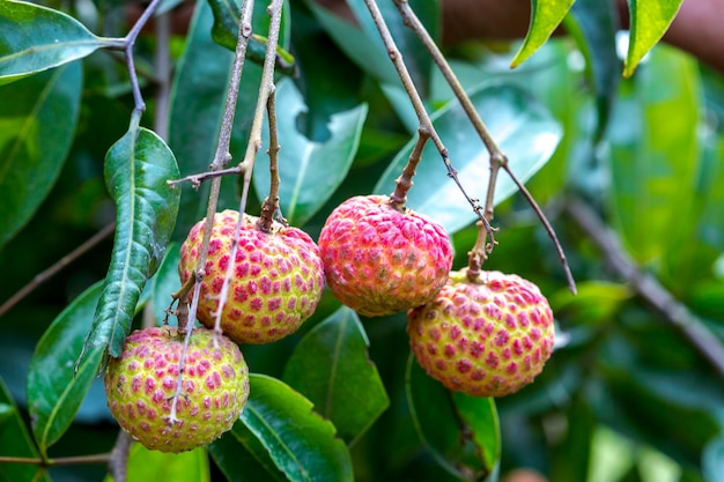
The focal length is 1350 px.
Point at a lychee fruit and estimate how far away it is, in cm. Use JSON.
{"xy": [160, 382], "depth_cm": 29.2}
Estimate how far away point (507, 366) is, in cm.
33.6
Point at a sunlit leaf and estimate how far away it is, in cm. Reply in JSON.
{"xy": [134, 230], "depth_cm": 29.8}
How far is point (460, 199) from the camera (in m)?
0.40
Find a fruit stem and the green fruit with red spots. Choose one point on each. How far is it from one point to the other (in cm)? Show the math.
Fruit stem: at (273, 168), depth ≈ 30.3 cm
Green fruit with red spots: at (484, 333), depth ≈ 33.7 cm
Gap in the image plane ≈ 6.4 cm
Depth gap = 33.7 - 30.3 = 3.4 cm
Distance = √(gap in the image plane² + depth gap²) = √(6.4² + 3.4²) = 7.2 cm
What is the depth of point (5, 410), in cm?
38.4
